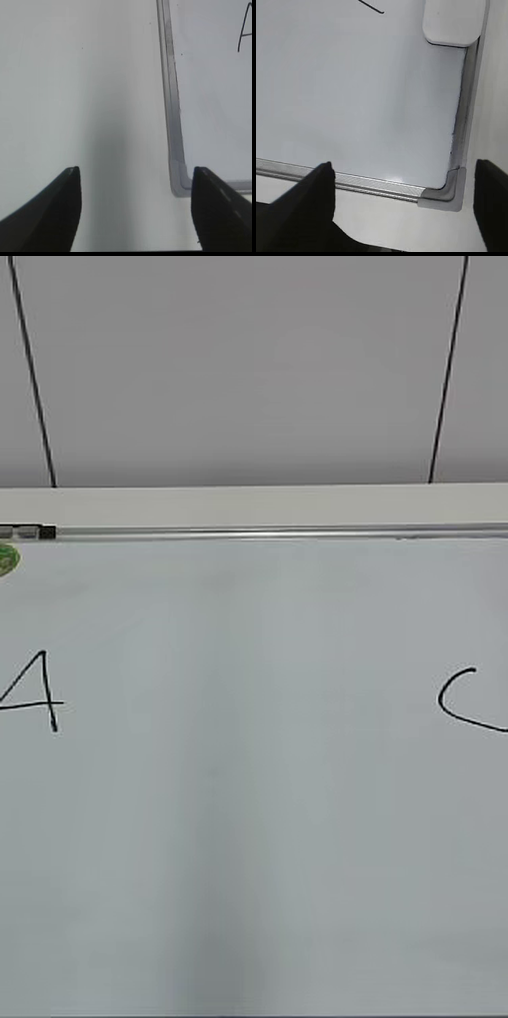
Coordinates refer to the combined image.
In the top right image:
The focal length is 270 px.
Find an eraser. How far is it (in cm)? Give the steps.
Position in the image: (451, 22)
Edge pixels: (422, 23), (482, 23)
Span in the image = 482 - 422 = 60 px
Physical span ~ 6.5 cm
Depth = focal length * physical span / span in the image = 270 * 6.5 / 60 = 29.2 cm
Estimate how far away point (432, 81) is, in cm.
30.7
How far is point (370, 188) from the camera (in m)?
0.305
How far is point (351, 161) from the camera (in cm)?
30.9
